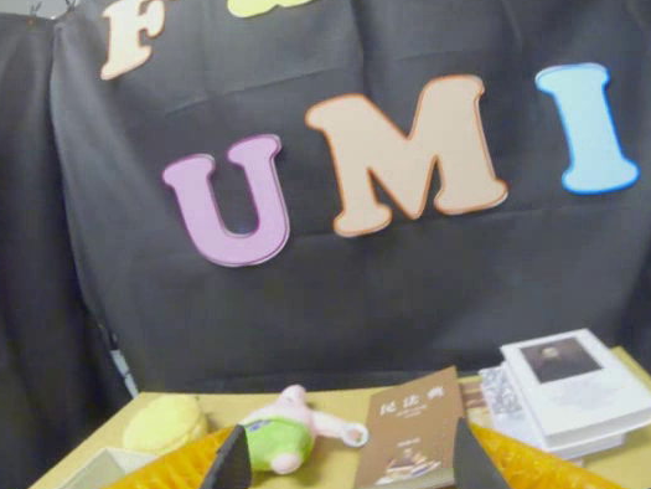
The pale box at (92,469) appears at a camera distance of 15.4 inches.
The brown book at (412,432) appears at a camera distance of 20.9 inches.
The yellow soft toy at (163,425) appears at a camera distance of 24.7 inches.
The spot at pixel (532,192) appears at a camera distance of 28.5 inches.
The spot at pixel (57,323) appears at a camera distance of 35.0 inches.
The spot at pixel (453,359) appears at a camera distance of 33.3 inches.
